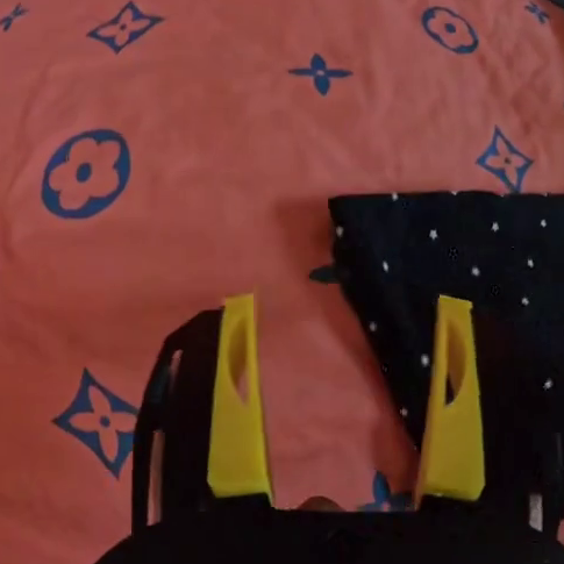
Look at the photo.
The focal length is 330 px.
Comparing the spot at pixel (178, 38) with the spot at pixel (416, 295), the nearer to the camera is the spot at pixel (416, 295).
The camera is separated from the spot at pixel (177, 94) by 22.4cm.
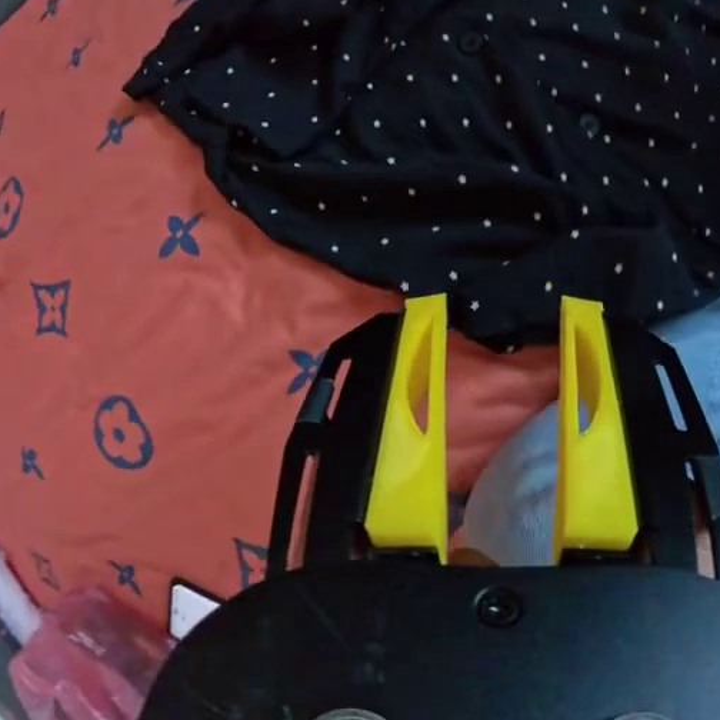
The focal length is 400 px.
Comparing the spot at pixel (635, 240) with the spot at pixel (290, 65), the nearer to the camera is the spot at pixel (635, 240).
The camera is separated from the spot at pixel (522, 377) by 26.9cm.
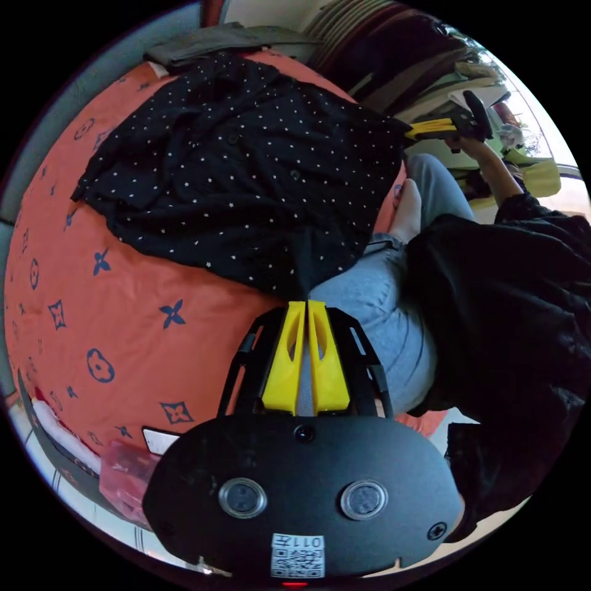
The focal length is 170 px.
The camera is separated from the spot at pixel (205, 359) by 24.2cm.
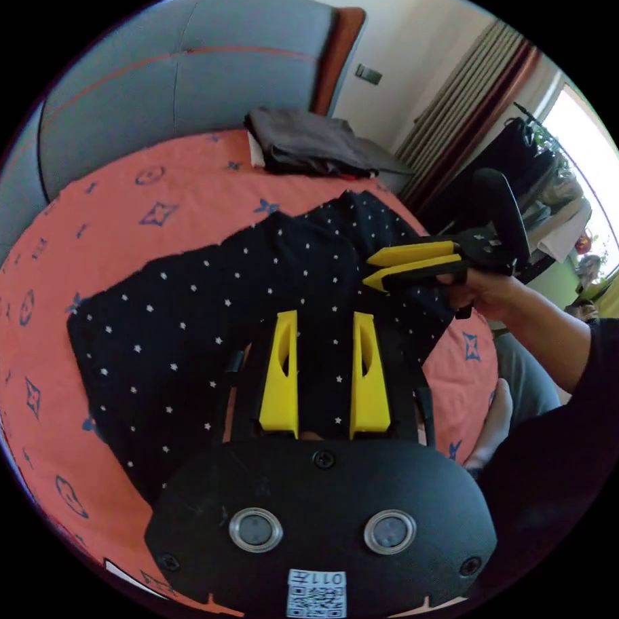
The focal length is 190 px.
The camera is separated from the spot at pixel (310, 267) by 23.3cm.
